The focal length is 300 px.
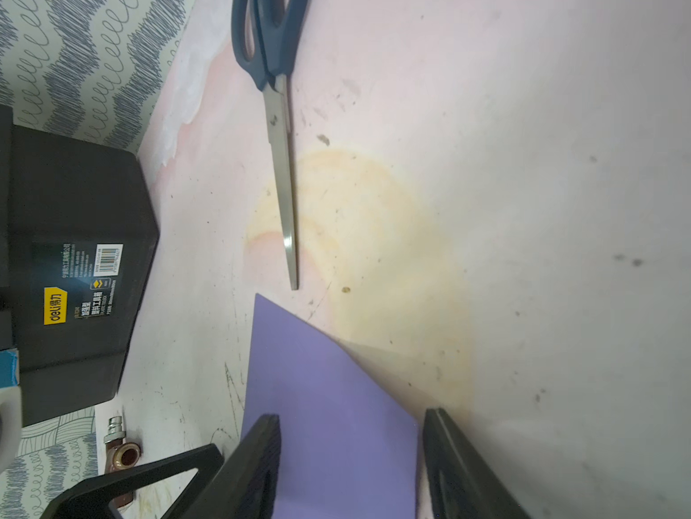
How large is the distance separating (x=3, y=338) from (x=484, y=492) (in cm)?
40.8

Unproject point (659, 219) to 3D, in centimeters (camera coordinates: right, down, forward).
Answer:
(6.7, -0.8, 6.3)

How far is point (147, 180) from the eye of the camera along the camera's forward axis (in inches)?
13.51

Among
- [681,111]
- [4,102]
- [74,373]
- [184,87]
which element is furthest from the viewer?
[74,373]

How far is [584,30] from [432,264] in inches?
2.65

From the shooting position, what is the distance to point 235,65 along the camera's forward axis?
0.20m

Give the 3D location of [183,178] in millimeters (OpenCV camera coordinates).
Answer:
(-141, -66, 264)

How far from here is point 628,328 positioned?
2.62 inches

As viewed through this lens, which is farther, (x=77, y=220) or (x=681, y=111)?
(x=77, y=220)

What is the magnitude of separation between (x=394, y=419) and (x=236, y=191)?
0.16 m

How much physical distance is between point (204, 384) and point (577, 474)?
23.4 cm

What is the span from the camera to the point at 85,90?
0.33 meters

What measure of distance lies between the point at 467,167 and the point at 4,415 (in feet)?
0.72

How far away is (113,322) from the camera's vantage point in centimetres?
35.6

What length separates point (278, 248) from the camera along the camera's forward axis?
0.16 m

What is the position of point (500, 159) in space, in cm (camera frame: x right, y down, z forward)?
(4.5, -2.7, 8.5)

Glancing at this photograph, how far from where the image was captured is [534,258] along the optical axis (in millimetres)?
79

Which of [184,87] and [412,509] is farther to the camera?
[184,87]

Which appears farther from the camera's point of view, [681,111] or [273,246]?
[273,246]

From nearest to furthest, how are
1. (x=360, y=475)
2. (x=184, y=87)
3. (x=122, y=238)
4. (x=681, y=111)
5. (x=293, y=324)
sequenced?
1. (x=681, y=111)
2. (x=360, y=475)
3. (x=293, y=324)
4. (x=184, y=87)
5. (x=122, y=238)

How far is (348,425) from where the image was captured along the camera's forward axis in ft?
0.41

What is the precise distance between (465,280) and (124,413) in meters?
0.53

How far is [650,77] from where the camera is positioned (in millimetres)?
64
